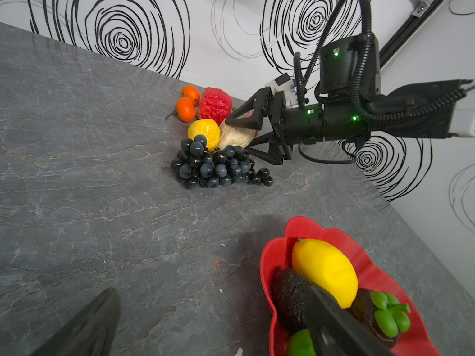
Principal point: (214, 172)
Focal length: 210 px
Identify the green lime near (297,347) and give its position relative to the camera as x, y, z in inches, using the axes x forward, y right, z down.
[6.8, 2.7, 5.2]
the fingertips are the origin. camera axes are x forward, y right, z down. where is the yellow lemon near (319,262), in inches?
[5.7, 4.8, 1.7]
